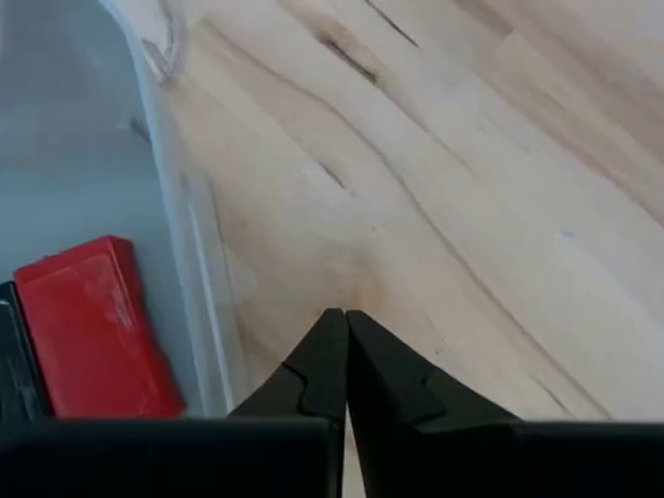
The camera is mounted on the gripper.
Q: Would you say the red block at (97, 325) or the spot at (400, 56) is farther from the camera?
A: spot at (400, 56)
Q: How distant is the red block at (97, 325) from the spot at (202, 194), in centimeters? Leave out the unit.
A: 5.6
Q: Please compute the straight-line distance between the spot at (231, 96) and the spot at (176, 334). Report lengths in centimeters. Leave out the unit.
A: 9.0
